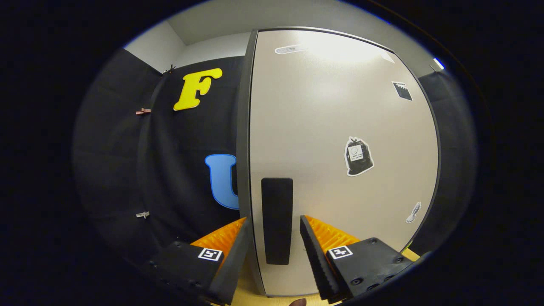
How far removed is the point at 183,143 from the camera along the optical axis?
2.079 ft

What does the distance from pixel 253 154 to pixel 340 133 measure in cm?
13.0

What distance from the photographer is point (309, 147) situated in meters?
0.189

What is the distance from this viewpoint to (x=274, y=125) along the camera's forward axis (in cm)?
17.7

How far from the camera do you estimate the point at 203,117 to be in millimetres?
642

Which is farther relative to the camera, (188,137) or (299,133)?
(188,137)

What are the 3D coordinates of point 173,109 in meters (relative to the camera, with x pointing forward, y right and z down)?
(0.631, -0.617, -0.343)

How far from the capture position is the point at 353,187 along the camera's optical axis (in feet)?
0.560

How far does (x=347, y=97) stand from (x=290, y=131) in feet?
0.403

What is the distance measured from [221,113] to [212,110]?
0.199 feet

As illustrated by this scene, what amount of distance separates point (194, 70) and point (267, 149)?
0.986m

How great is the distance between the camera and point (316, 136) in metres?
0.191

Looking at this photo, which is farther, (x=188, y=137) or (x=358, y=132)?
(x=188, y=137)

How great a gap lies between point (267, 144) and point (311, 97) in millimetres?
111

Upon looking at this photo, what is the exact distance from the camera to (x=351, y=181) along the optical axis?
0.560 feet

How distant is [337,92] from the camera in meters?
0.190

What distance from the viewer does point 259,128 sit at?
17.4cm

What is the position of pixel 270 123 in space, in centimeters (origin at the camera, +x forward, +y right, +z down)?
(17.5, -0.7, -5.1)

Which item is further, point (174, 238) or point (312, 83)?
point (174, 238)

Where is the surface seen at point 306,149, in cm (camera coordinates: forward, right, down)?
(18.8, 4.3, -1.4)

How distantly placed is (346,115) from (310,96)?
6.6cm
